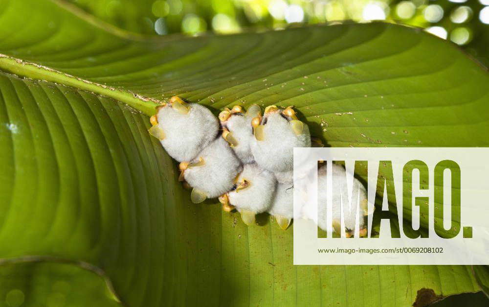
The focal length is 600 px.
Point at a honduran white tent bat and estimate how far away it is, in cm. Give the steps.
Location: (184, 128)
Edge pixels: (150, 118), (215, 137)
Size in the image = √((215 - 150)² + (137 - 118)²) = 68 px
True size ≈ 3.3 cm
Distance = focal length · true size / size in the image = 600 · 3.3 / 68 = 29.1 cm
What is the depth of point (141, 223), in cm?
26.3
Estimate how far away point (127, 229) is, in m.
0.25
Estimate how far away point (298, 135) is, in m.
0.29
